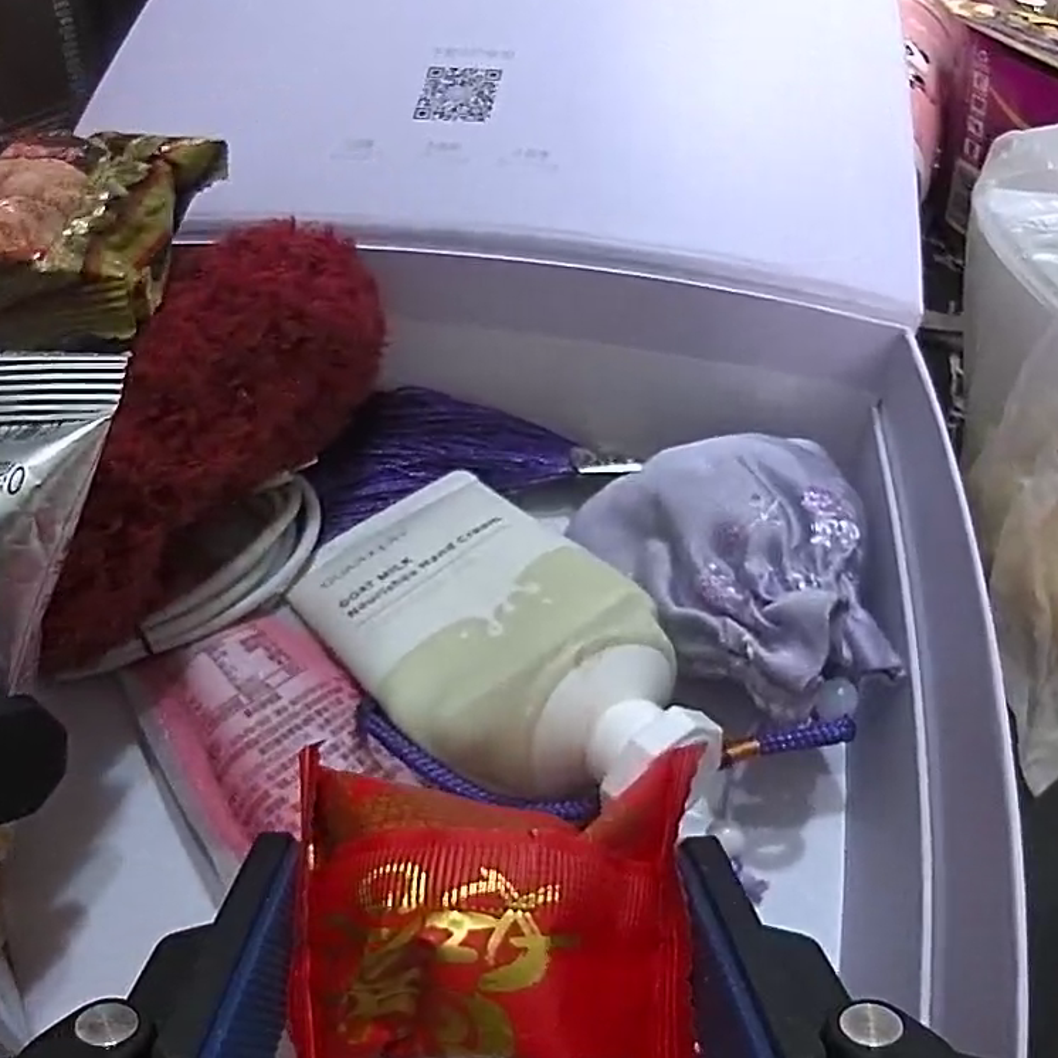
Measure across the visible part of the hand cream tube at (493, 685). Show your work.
Physical span ≈ 4.6 cm
Edge pixels: (439, 758), (591, 555)
Span in pixels = √((591 - 439)² + (758 - 555)²) = 254 px
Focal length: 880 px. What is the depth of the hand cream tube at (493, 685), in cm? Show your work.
Depth = focal length · physical span / span in pixels = 880 · 4.6 / 254 = 15.9 cm
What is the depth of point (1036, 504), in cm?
15.1
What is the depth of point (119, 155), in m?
0.143
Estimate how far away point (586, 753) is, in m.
0.129
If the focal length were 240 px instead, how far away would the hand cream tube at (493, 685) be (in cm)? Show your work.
Depth = focal length · physical span / span in pixels = 240 · 4.6 / 254 = 4.3 cm
